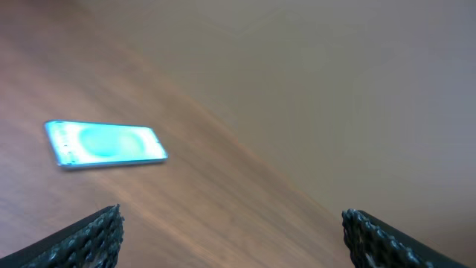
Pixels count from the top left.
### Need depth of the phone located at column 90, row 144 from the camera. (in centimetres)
Somewhere near 29.2 cm.

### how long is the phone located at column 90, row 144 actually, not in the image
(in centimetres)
It comes to about 14.7 cm.

